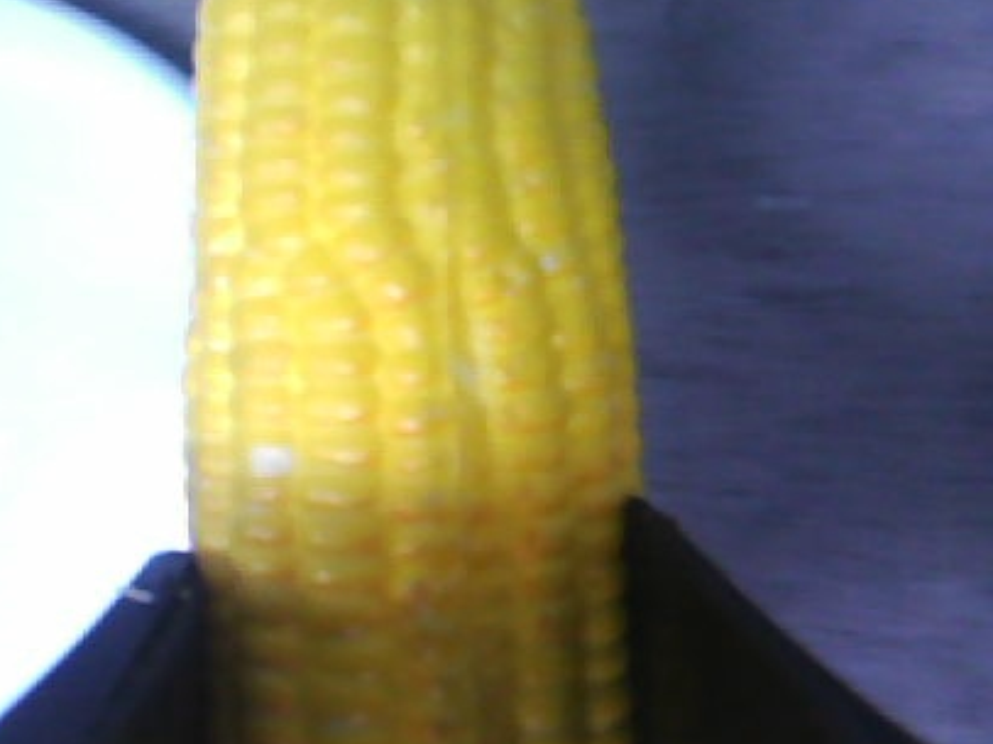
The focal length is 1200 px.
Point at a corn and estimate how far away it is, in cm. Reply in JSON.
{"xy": [412, 385], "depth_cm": 10.1}
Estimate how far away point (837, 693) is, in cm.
8.1
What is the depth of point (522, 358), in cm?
10.4
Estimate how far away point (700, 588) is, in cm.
9.5
